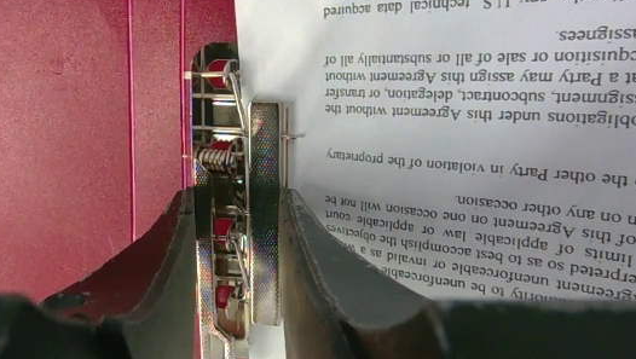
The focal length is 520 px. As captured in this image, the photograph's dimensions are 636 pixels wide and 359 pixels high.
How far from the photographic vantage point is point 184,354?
97 mm

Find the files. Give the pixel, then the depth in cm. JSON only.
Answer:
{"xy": [509, 29], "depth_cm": 12.1}

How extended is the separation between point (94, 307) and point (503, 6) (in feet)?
0.343

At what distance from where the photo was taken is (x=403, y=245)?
0.481 ft

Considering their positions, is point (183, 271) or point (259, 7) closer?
point (183, 271)

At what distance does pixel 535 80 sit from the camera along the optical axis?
122mm

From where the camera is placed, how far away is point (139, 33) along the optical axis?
171mm

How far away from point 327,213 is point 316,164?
15 mm

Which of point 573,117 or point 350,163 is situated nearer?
point 573,117

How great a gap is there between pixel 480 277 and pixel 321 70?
67 millimetres

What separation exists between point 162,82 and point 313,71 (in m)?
0.059

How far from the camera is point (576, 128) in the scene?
0.121 meters

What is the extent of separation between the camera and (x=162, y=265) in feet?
0.290

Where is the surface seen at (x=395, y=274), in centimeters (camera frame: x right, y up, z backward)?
(2.1, -2.6, -14.9)

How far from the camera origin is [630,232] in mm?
122

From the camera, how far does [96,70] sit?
0.180 m

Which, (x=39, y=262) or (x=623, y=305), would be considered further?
(x=39, y=262)

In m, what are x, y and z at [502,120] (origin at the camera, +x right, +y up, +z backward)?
(0.042, 0.014, -0.127)
